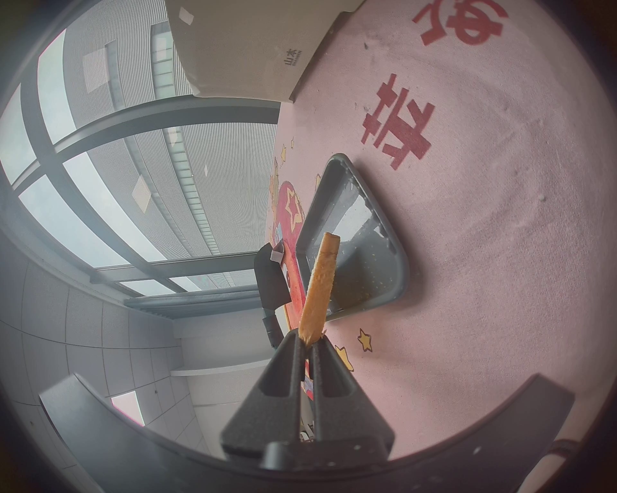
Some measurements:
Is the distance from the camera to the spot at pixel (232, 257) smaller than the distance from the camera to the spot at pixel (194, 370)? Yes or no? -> Yes.
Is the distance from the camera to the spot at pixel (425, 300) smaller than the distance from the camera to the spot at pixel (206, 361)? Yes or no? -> Yes.
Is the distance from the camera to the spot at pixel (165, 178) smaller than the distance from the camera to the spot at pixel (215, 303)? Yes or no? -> Yes.
